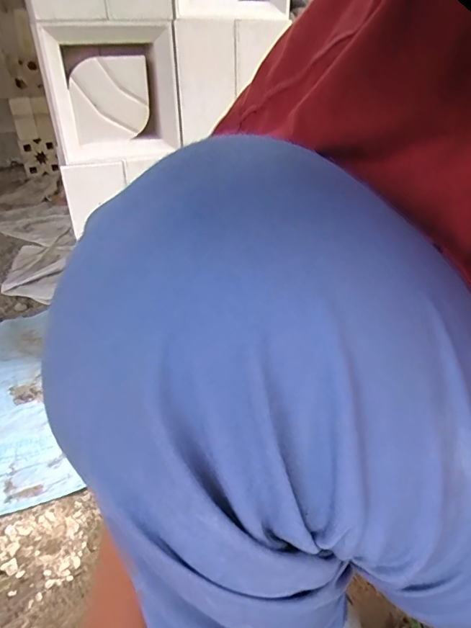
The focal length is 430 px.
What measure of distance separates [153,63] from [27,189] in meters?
1.82

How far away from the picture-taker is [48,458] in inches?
27.96

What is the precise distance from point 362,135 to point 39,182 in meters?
2.66

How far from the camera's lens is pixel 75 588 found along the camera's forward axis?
54.3 cm

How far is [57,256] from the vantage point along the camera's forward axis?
1.41 meters

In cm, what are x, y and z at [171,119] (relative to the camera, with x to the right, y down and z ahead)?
(-11.8, -35.5, 77.9)

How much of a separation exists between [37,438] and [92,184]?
45.3 centimetres

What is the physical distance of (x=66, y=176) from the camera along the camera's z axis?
0.71 m

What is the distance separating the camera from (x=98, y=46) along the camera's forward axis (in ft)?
2.32

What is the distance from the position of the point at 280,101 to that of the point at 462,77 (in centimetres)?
7.5

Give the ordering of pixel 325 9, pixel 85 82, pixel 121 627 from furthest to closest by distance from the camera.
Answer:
pixel 85 82, pixel 121 627, pixel 325 9

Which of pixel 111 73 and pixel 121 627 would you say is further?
pixel 111 73

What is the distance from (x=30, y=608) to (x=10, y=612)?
25mm

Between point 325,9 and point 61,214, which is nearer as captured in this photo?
point 325,9

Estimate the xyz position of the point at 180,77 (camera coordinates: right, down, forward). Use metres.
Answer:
(-0.096, -0.414, 0.746)

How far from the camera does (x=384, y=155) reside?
0.544 ft

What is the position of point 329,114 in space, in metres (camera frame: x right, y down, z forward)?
(0.036, -0.076, 0.162)

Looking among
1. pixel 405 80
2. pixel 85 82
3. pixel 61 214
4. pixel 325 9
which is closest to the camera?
pixel 405 80

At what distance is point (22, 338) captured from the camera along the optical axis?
1001 millimetres

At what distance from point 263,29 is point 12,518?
35.50 inches

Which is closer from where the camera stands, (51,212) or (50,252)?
(50,252)

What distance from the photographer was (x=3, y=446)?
2.363ft

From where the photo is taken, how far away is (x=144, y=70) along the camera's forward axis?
0.75 m
